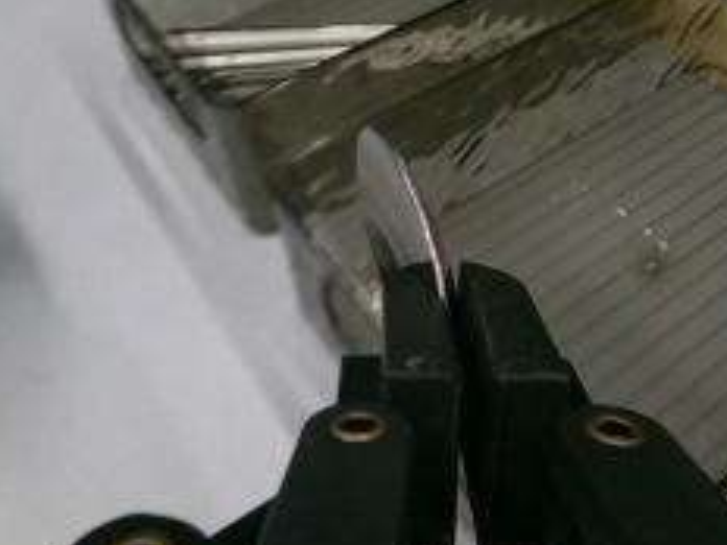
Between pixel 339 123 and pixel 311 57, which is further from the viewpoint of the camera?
pixel 311 57

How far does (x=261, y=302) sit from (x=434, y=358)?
21.1 centimetres

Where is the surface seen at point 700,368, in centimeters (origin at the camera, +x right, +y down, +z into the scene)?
(12.7, 3.6, 25.3)

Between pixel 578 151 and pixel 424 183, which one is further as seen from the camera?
pixel 578 151

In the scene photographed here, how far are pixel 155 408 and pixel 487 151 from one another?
6.62 inches

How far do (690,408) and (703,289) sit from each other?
5.4cm

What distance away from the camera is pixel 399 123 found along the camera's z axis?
0.241m

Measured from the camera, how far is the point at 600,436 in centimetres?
6.6

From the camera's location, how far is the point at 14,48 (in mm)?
390

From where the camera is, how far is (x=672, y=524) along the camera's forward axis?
0.055 m

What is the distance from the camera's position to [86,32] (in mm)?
394

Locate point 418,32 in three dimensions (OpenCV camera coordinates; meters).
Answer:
(0.021, -0.093, 0.262)

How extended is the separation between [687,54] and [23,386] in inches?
13.30

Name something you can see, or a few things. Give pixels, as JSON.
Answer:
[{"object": "spoon", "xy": [399, 211]}]

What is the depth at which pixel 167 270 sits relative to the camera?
0.293 metres

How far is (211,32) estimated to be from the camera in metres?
0.366

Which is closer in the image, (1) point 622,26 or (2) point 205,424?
(2) point 205,424

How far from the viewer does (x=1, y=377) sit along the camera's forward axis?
0.880 feet
